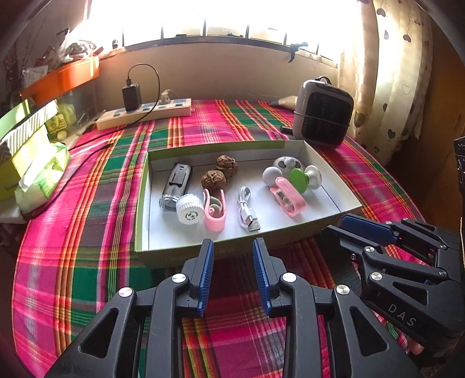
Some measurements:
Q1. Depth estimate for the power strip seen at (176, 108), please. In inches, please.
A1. about 14 inches

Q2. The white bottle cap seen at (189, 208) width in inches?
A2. about 1 inch

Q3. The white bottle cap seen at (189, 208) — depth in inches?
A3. about 6 inches

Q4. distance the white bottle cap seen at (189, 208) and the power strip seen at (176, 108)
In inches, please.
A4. about 12 inches

